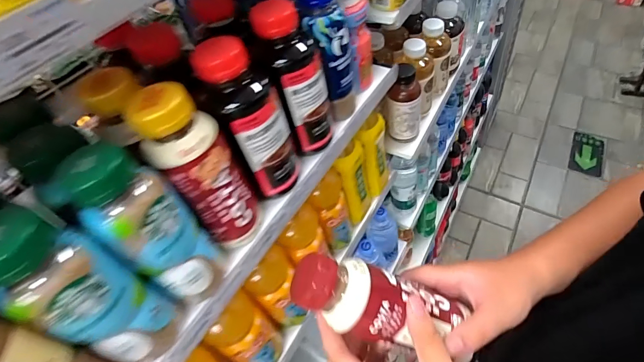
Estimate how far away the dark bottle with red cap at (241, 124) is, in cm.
34.6
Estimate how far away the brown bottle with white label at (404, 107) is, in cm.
65.4
